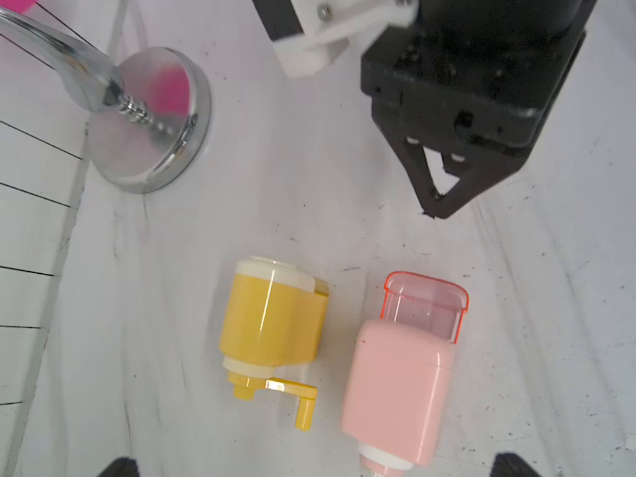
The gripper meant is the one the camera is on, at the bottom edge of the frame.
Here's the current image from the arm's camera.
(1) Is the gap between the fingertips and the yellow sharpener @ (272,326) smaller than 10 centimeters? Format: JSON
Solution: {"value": false}
